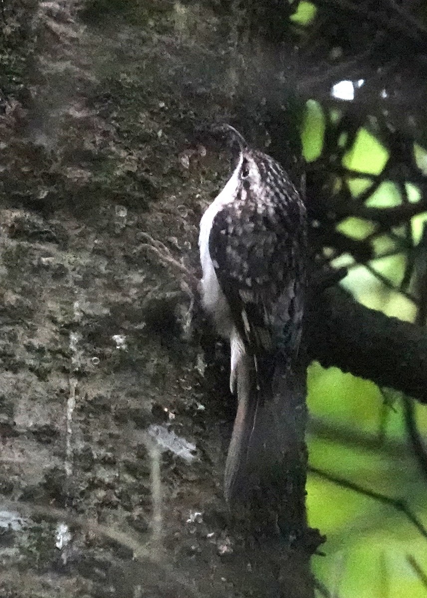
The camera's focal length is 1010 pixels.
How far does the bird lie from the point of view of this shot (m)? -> 0.336 m
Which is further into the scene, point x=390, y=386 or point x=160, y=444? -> point x=390, y=386
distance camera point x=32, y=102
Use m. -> 0.317 m
